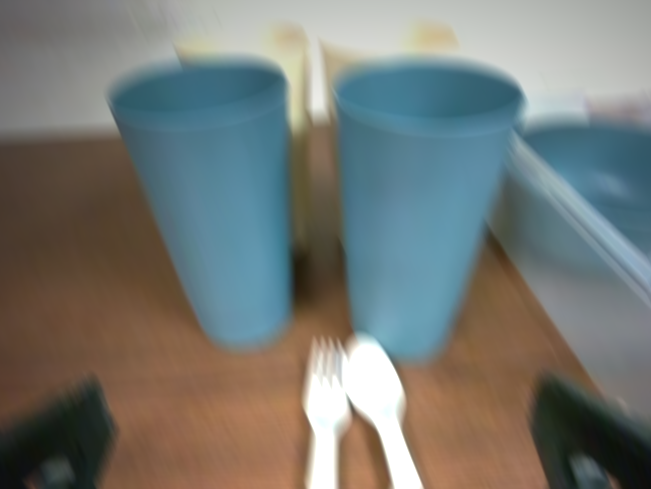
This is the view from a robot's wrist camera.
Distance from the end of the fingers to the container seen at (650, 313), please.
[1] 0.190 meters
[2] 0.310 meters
[1] 0.190 meters
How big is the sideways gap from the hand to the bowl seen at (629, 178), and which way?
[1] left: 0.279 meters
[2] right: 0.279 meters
[2] right: 0.279 meters
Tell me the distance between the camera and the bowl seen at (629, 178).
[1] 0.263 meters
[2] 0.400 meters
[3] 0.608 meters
[2] 0.400 meters
